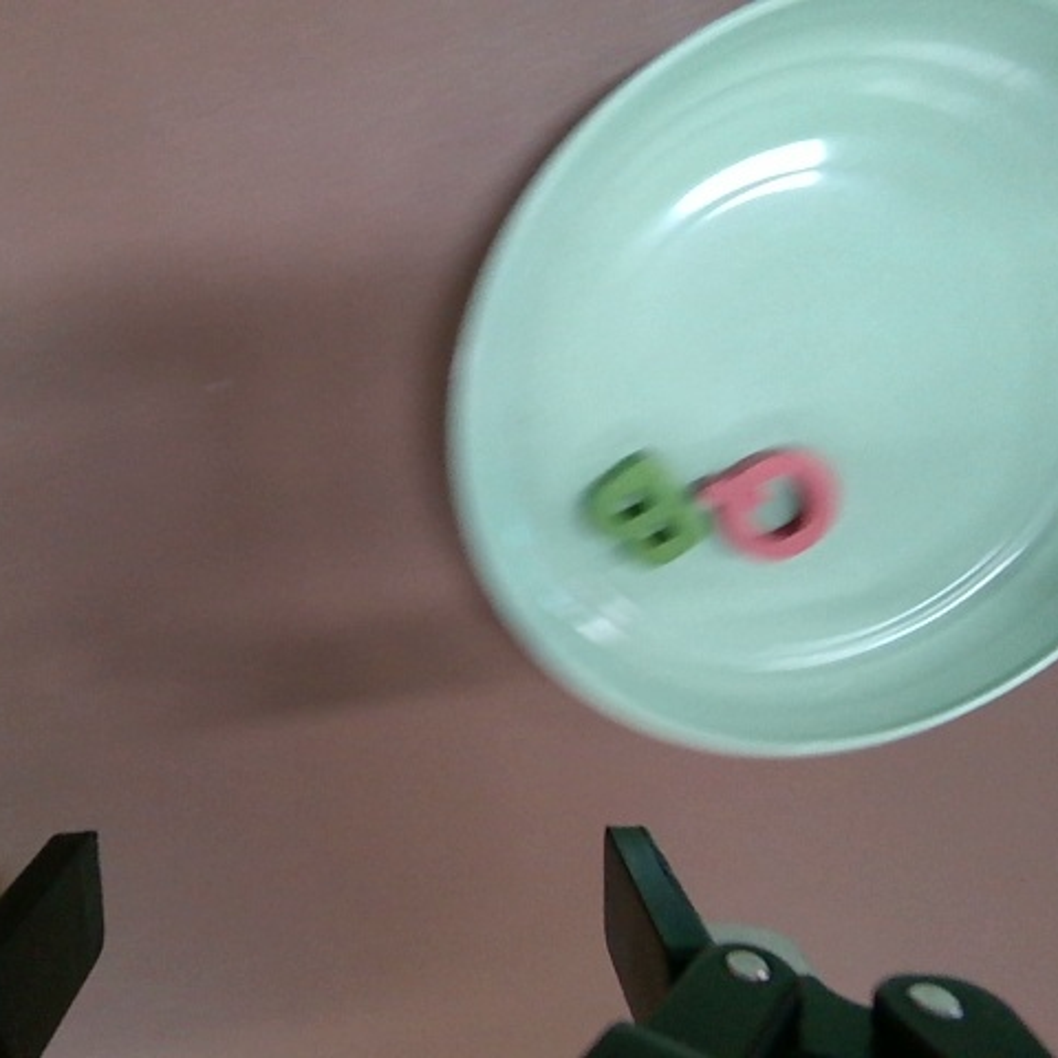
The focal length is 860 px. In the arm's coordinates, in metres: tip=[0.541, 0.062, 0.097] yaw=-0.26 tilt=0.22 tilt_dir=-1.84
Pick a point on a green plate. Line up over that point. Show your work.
Green plate: pixel (823, 236)
Where the gripper would land: (370, 617)
Gap right in the image ≈ 0.121 m
Gap up in the image ≈ 0.109 m
Image right, in the arm's axes = (cos(yaw), sin(yaw)) = (cos(-0.26), sin(-0.26)) = (0.966, -0.257)
Image up, in the arm's axes = (-sin(yaw), cos(yaw)) = (0.257, 0.966)
Move = gap right × image right + gap up × image up = 0.121 × (0.966, -0.257) + 0.109 × (0.257, 0.966) = (0.145, 0.074) m
Goal = tip + move = (0.541, 0.062) + (0.145, 0.074) = (0.686, 0.136) m
Length of the move = √(0.145² + 0.074²) = 0.163 m
Already lined up (within 0.02 m)? 0.163 ≥ 0.02, so no
